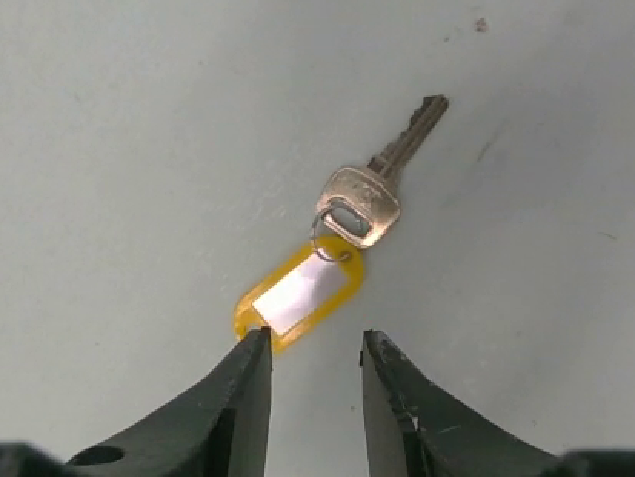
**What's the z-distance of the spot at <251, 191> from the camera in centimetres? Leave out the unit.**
19.0

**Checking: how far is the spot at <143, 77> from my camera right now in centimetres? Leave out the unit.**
19.2

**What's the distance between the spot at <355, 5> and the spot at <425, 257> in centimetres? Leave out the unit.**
7.8

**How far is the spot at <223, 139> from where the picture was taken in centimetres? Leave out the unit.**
19.0

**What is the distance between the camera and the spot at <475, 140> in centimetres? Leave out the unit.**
18.1

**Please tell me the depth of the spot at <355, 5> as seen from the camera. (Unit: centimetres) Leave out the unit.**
18.3

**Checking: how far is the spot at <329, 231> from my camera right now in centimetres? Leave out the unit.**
18.7

